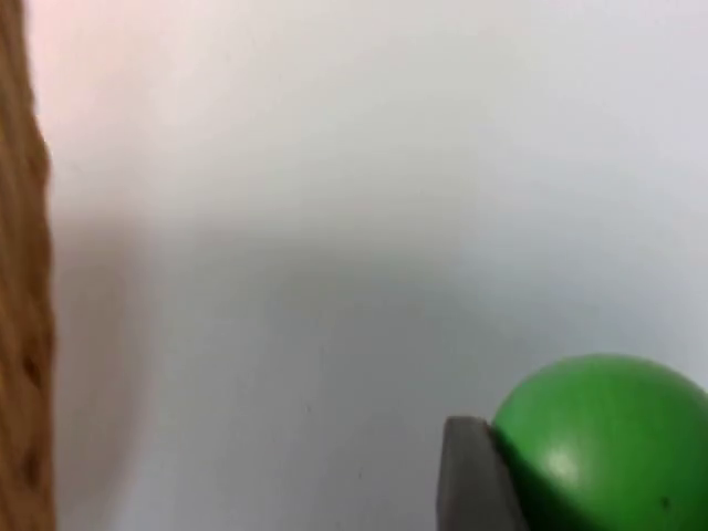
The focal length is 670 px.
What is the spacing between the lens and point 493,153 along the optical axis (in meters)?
0.226

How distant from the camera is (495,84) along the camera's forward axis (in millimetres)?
228

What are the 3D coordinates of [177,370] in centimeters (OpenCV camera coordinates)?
(-5.7, 2.8, 22.2)

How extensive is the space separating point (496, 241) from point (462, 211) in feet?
0.049

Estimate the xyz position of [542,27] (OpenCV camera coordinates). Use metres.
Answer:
(0.064, -0.087, 0.230)

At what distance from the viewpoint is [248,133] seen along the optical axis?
0.228 m

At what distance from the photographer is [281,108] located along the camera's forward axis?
0.753ft

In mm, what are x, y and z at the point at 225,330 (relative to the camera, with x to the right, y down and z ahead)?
(-42, 15, 223)

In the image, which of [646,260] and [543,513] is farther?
[646,260]

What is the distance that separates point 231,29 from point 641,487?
19.5 centimetres

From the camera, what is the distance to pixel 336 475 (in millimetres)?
218

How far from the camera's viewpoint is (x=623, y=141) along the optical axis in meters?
0.226

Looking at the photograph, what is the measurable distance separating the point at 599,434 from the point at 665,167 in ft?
0.492

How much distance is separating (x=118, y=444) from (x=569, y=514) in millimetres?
161

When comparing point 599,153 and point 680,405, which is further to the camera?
point 599,153

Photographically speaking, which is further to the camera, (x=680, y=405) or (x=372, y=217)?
(x=372, y=217)

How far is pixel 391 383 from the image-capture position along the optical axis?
220mm

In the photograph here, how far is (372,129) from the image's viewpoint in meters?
0.228

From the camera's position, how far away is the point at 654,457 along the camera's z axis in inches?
4.00

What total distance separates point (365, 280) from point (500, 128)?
0.068m

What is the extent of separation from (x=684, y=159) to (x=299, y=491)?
16.6cm
